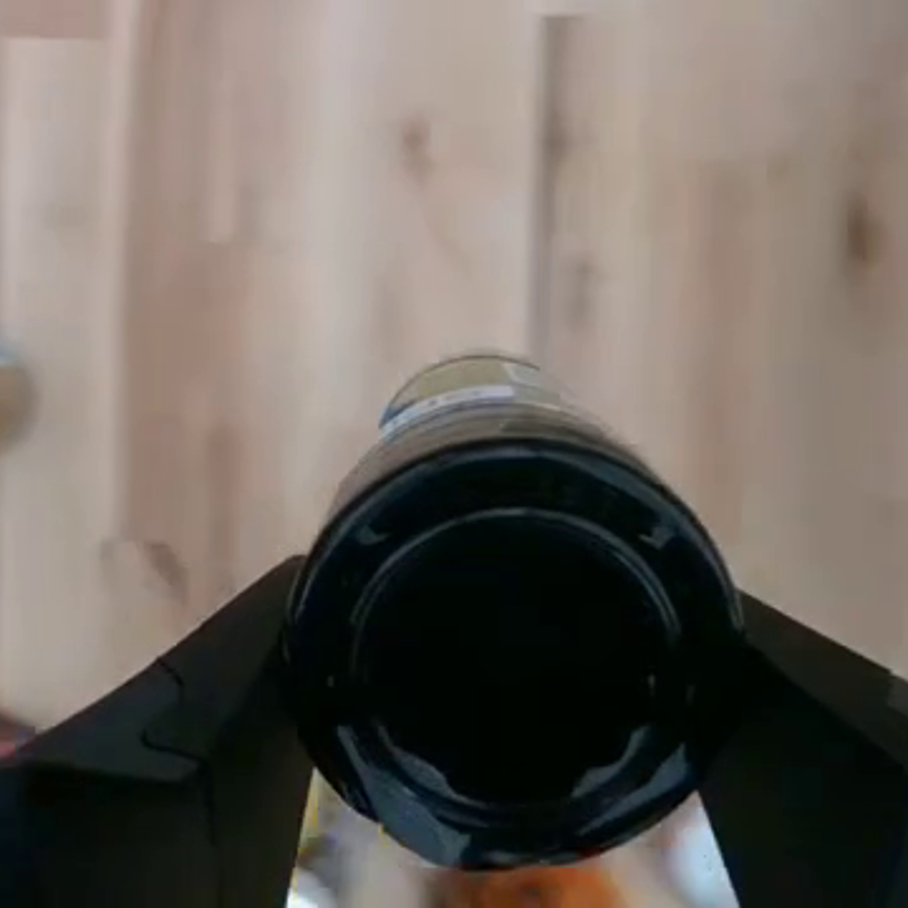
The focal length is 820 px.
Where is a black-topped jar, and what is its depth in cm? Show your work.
Position in the image: (515, 629)
Edges: (349, 801), (652, 477)
Apparent span = √((652 - 349)² + (801 - 477)²) = 444 px
Real span ≈ 4.3 cm
Depth = focal length · real span / apparent span = 820 · 4.3 / 444 = 7.9 cm
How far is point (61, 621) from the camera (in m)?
0.34
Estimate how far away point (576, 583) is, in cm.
7.6
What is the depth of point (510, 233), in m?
0.34
